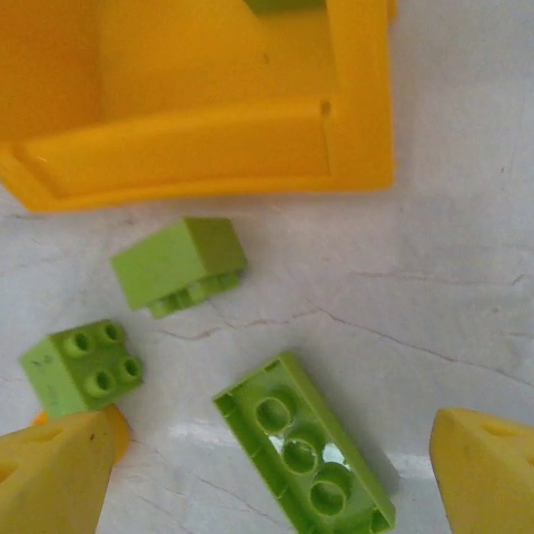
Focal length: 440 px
Relative to the camera, the long green lego sits at a depth of 14.8 centimeters.
For a straight-on approach to the orange bin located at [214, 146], shift the end effector 1.4 centimeters left and 5.1 centimeters up.
Depth aside, aligning with the long green lego needs a move of 1.2 centimeters right and 4.7 centimeters down.
Ignoring sideways offset, the orange bin is ahead of the fingertips along the gripper's pointing direction by 4.8 centimeters.
